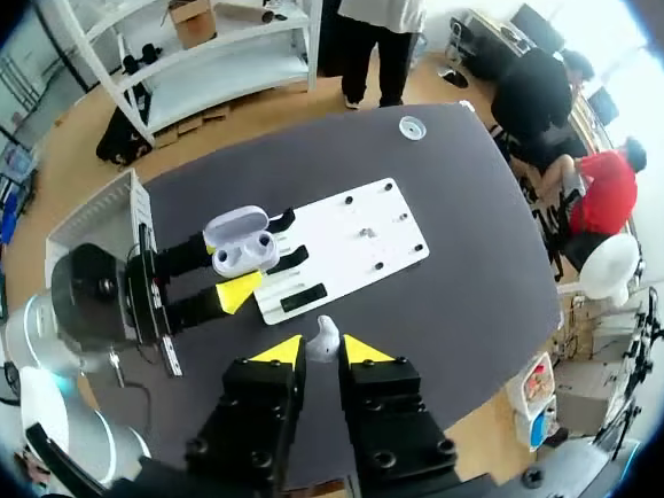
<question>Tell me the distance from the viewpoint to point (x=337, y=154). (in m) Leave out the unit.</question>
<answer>0.437</answer>
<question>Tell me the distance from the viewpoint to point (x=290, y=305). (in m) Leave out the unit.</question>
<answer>0.337</answer>
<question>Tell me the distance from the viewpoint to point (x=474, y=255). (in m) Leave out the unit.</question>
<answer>0.419</answer>
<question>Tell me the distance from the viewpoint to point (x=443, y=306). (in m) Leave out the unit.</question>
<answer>0.389</answer>
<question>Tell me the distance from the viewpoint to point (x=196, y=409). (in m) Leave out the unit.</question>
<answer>0.303</answer>
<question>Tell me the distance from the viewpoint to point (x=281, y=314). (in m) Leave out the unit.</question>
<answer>0.355</answer>
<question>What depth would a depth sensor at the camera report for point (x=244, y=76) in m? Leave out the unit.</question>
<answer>1.202</answer>
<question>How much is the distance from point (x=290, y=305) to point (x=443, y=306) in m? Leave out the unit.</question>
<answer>0.262</answer>
